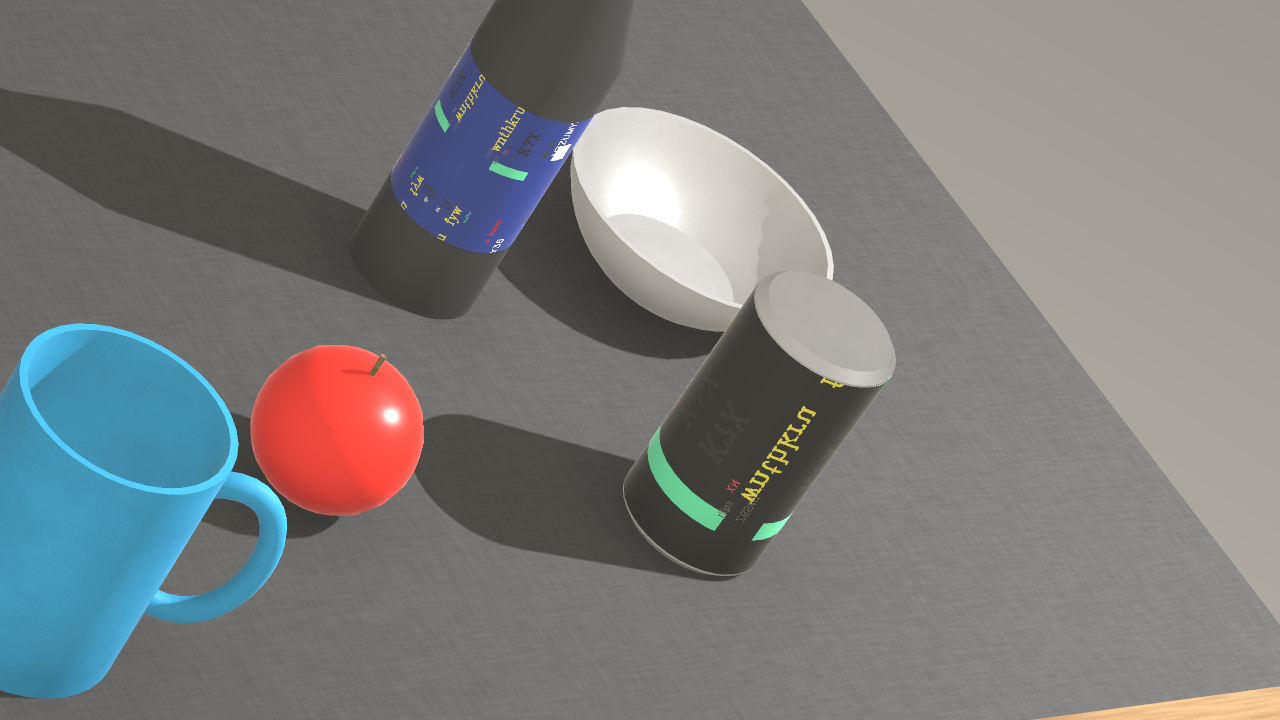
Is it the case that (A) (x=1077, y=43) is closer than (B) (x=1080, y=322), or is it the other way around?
(B) (x=1080, y=322)

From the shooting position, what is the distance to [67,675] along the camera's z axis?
4.892 feet

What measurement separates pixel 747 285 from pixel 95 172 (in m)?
0.326

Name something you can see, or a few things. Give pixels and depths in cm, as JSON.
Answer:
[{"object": "mug", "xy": [102, 523], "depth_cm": 144.1}]

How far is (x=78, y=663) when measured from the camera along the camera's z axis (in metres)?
1.489

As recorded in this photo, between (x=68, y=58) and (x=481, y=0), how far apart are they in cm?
26.9

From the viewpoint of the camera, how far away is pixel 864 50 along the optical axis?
13.026ft

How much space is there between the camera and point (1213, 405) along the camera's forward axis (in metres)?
3.804

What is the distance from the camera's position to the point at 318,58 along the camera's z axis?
1.891 meters

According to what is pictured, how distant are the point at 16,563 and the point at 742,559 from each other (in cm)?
38.8

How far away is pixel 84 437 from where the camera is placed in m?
1.520

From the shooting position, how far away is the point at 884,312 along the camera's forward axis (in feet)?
6.471

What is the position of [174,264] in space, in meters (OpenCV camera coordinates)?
(-0.192, -0.039, 1.724)

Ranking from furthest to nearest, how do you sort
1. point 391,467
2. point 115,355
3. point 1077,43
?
point 1077,43, point 391,467, point 115,355

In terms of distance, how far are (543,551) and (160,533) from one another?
28.2 centimetres

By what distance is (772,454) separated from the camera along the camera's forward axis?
170.3cm

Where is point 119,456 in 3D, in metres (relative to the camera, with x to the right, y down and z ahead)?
(-0.189, 0.035, 1.521)
